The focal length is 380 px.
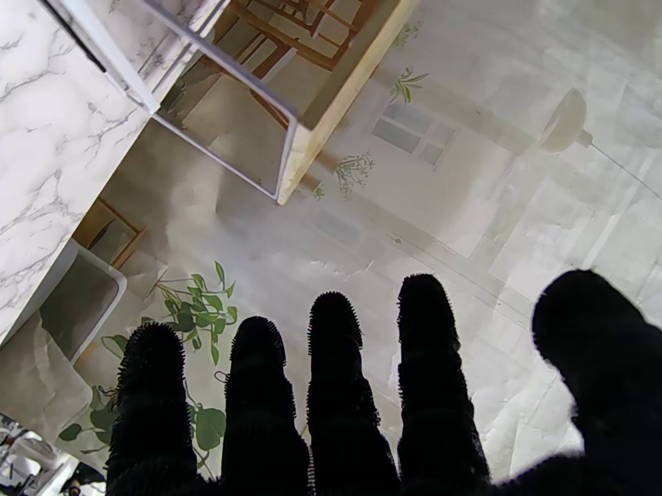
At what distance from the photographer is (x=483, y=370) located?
68.7 centimetres

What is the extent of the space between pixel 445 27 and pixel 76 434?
39.49 inches

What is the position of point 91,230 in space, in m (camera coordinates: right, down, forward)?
(-0.431, -0.032, 0.701)

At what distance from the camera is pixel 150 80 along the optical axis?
1.316 ft

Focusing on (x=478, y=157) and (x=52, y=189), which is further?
(x=478, y=157)

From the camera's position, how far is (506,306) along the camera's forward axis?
27.20 inches

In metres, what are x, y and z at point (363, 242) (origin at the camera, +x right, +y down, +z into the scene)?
(0.063, -0.009, 0.711)

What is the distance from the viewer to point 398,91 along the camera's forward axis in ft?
2.47

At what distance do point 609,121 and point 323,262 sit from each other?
62.2cm

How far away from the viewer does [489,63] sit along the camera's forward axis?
2.364ft

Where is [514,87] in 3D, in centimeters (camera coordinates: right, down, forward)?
(35.5, -31.0, 71.2)

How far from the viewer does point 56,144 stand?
331mm

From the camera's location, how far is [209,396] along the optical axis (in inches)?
26.98

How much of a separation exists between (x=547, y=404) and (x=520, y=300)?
0.686 feet

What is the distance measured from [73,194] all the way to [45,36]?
189 mm

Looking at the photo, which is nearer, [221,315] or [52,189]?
[52,189]

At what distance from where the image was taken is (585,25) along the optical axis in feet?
2.38

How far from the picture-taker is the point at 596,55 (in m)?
0.72

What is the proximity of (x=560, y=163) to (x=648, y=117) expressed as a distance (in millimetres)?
217

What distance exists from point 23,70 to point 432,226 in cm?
59.9
